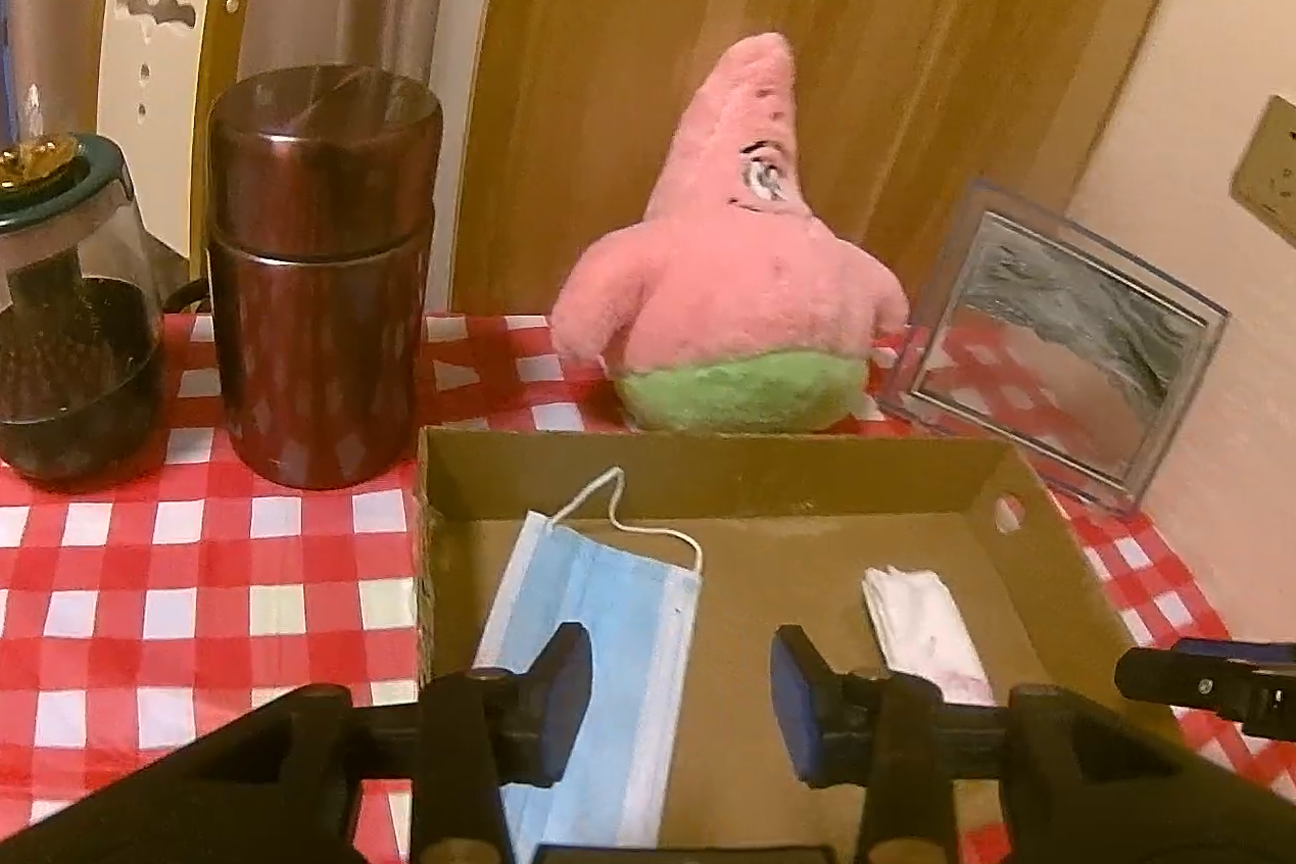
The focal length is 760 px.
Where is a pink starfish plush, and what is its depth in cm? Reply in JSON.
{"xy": [730, 314], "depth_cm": 38.6}
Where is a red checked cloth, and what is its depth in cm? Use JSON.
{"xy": [66, 640], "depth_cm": 25.7}
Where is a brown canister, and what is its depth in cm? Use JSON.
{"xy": [322, 156], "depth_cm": 26.3}
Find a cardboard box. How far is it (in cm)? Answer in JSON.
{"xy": [786, 516], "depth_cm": 42.9}
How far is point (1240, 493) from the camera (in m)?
0.457
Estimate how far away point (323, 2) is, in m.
0.947
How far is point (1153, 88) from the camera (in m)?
0.493
